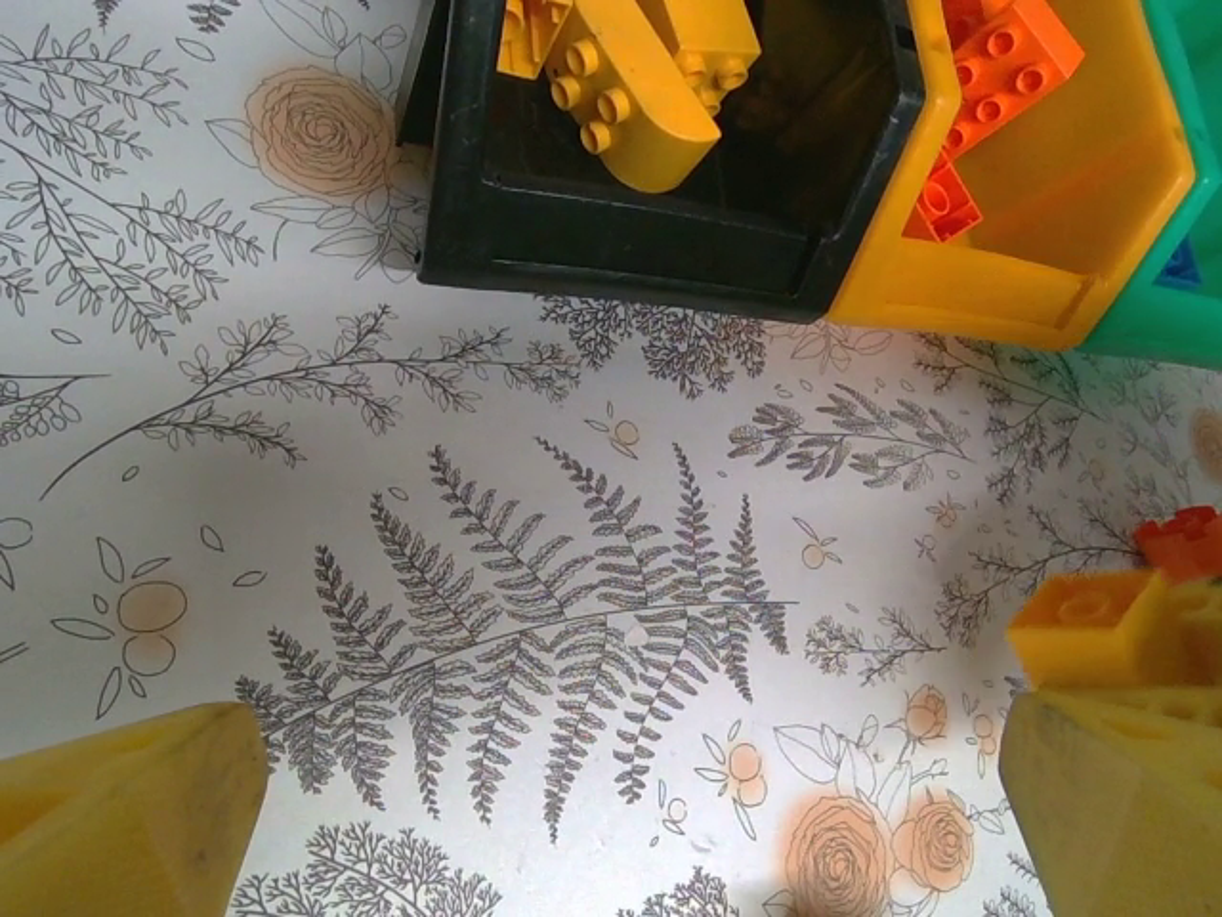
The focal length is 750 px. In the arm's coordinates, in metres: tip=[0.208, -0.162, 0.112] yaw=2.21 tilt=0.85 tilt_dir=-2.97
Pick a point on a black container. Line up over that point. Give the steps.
Black container: pixel (757, 237)
Spot straight below the gripper: (444, 707)
Error right in the image ≈ 0.067 m
Error up in the image ≈ 0.118 m
Image right, in the arm's axes = (cos(yaw), sin(yaw)) = (cos(2.21), sin(2.21)) = (-0.597, 0.803)
Image up, in the arm's axes = (-sin(yaw), cos(yaw)) = (-0.803, -0.597)
Move = error right × image right + error up × image up = 0.067 × (-0.597, 0.803) + 0.118 × (-0.803, -0.597) = (-0.135, -0.017) m
Goal = tip + move = (0.208, -0.162) + (-0.135, -0.017) = (0.073, -0.179) m
Length of the move = √((-0.135)² + (-0.017)²) = 0.136 m
Lined up before the move (within 0.02 m)? 0.136 ≥ 0.02, so no
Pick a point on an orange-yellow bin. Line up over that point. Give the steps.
Orange-yellow bin: pixel (1083, 180)
Spot straight below the gripper: (444, 707)
Error right in the image ≈ 0.207 m
Error up in the image ≈ 0.175 m
Image right, in the arm's axes = (cos(yaw), sin(yaw)) = (cos(2.21), sin(2.21)) = (-0.597, 0.803)
Image up, in the arm's axes = (-sin(yaw), cos(yaw)) = (-0.803, -0.597)
Move = error right × image right + error up × image up = 0.207 × (-0.597, 0.803) + 0.175 × (-0.803, -0.597) = (-0.264, 0.062) m
Goal = tip + move = (0.208, -0.162) + (-0.264, 0.062) = (-0.056, -0.100) m
Length of the move = √((-0.264)² + 0.062²) = 0.271 m
Lined up before the move (within 0.02 m)? 0.271 ≥ 0.02, so no
